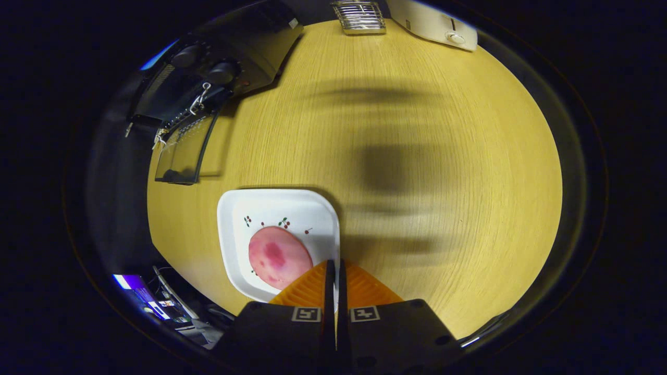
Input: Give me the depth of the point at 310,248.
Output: Its depth is about 14.9 cm.
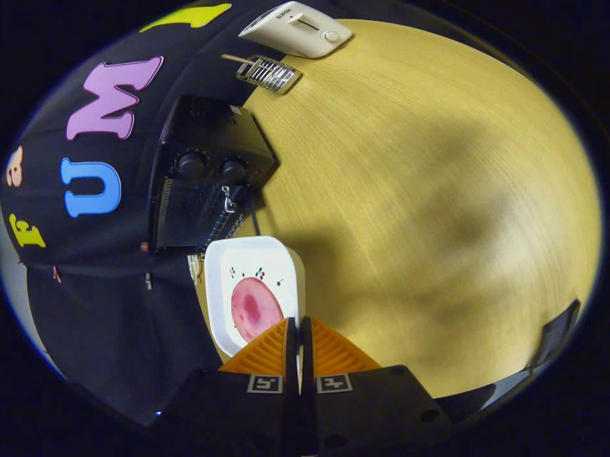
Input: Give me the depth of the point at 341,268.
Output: Its depth is about 23.7 cm.
